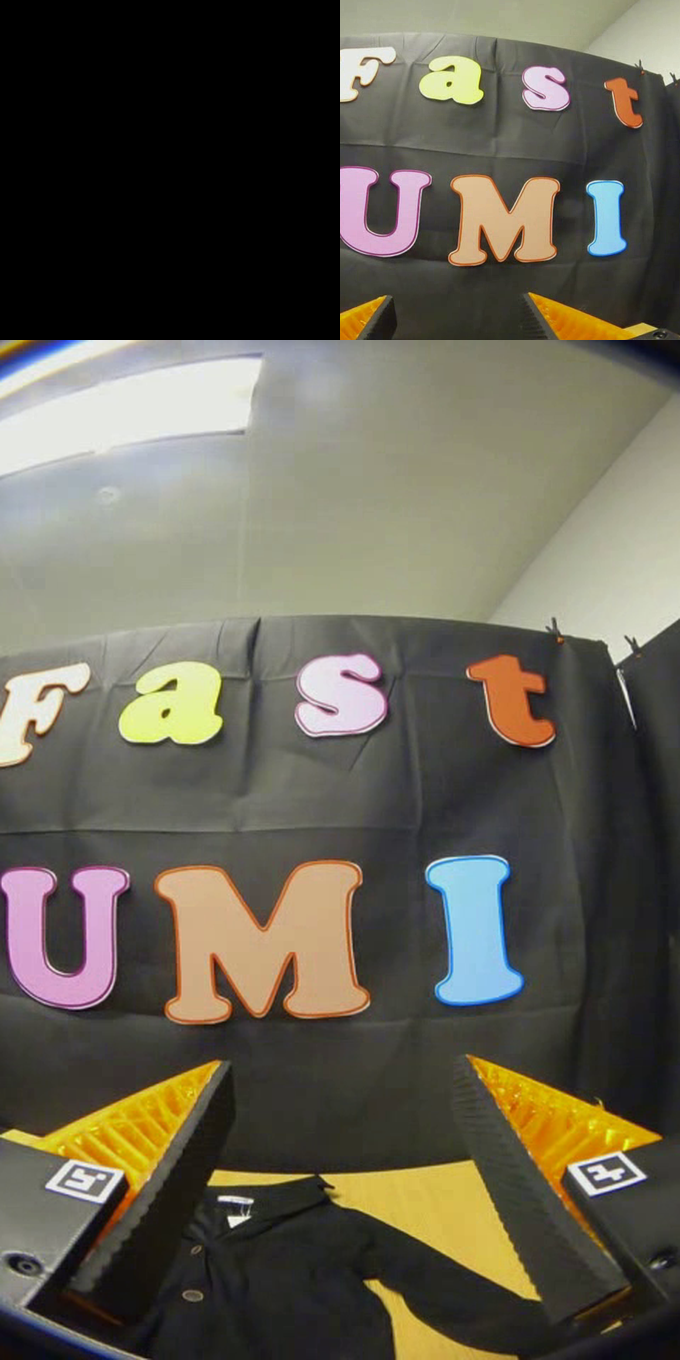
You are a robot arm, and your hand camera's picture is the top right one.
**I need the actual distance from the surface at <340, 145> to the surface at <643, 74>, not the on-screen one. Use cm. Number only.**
132.1

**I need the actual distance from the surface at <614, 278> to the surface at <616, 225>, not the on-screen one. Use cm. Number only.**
20.0

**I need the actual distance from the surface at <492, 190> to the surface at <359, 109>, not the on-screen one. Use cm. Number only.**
55.8

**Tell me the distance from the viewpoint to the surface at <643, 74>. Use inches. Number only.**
40.8

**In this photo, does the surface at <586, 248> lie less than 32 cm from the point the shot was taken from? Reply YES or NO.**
NO

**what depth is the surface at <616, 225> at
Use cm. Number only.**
77.0

